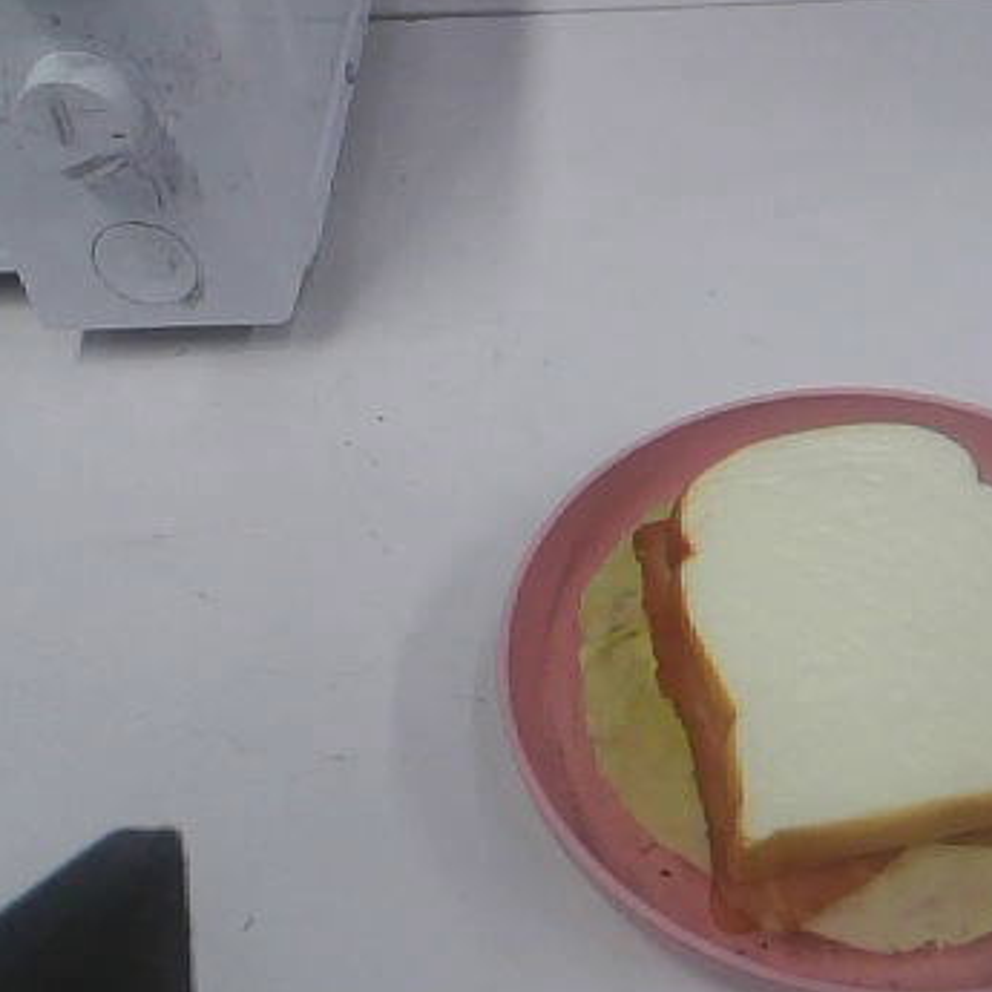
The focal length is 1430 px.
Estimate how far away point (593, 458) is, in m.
0.499
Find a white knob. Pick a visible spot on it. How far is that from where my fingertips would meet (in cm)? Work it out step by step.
Where the fingertips would meet: at (637, 927), depth ≈ 12.0 cm
White knob: at (81, 119), depth ≈ 44.2 cm
Forward = object depth − fingertip depth = 44.2 − 12.0 = 32.2 cm
Right of the fingertips ≈ -16.9 cm
Down from the fingertips ≈ -16.4 cm
Total distance = √(forward² + right² + down²) = √(32.2² + (-16.9)² + (-16.4)²) = 39.9 cm
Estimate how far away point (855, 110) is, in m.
0.634
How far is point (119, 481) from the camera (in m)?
0.501
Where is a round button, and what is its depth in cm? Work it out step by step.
Location: (148, 263)
Edge pixels: (93, 263), (196, 263)
Size in pixels = 196 − 93 = 103 px
Actual size ≈ 3.6 cm
Depth = focal length × actual size / size in pixels = 1430 × 3.6 / 103 = 50.0 cm
